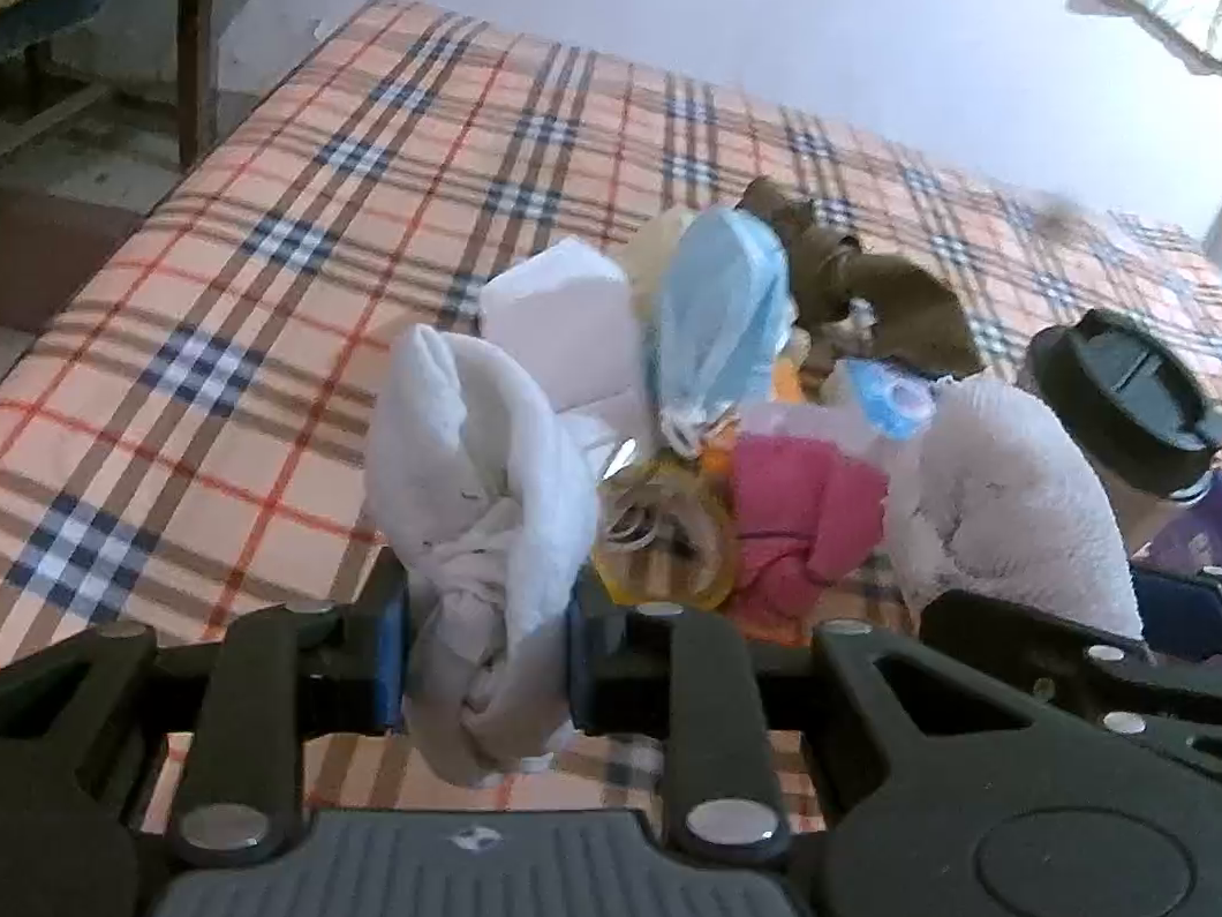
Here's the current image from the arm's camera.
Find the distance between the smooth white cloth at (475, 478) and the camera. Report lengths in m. 0.135 m
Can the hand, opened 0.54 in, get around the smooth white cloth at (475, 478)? no
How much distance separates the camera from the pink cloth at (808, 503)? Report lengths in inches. 11.3 in
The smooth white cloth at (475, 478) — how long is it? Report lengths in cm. 7.2 cm
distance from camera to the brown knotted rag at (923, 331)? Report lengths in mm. 388 mm
